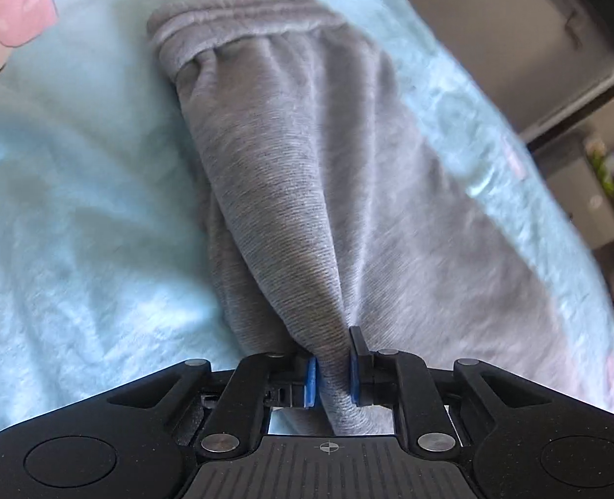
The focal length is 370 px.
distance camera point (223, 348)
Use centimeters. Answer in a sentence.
Point (223, 348) sits 16.3 cm from the camera.
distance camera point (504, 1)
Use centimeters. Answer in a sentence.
Point (504, 1) sits 122.2 cm from the camera.
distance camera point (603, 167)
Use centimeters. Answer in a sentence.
Point (603, 167) sits 122.4 cm from the camera.
